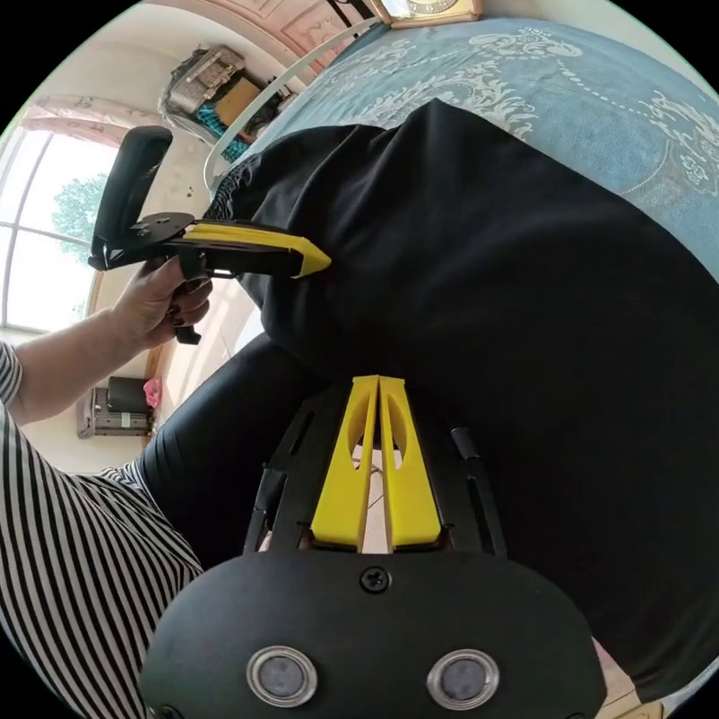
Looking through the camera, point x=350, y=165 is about 9 inches away.
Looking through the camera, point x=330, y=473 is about 3 inches away.
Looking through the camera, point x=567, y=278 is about 5 inches away.
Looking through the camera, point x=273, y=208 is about 13 inches away.
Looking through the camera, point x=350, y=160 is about 9 inches away.
